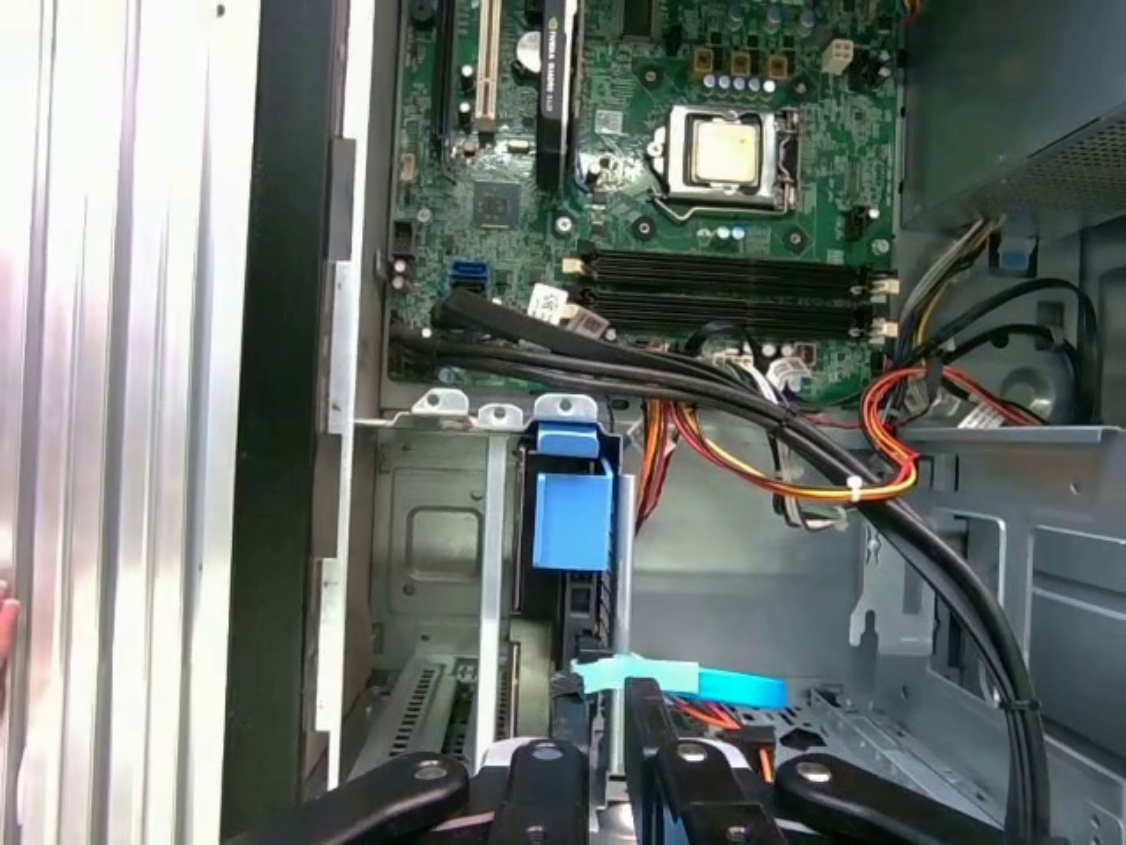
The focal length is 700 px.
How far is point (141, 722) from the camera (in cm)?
34.1
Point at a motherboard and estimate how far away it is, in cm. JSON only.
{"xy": [636, 171], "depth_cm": 33.7}
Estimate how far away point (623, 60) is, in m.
0.338
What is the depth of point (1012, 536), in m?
0.253
